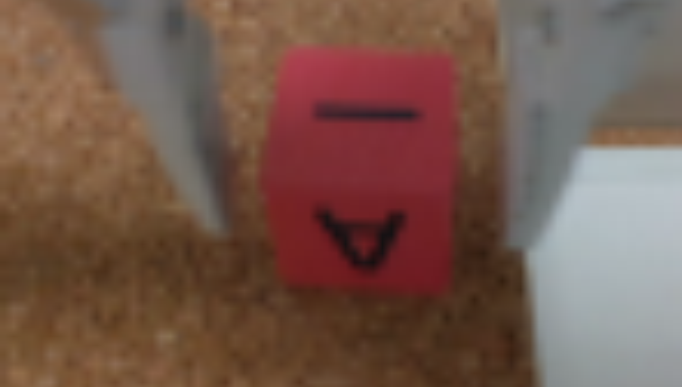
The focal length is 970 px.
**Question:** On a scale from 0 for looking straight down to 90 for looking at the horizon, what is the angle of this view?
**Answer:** 37°

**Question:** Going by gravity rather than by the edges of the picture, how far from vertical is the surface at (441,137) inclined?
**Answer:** 83°

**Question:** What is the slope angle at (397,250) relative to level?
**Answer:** 90°

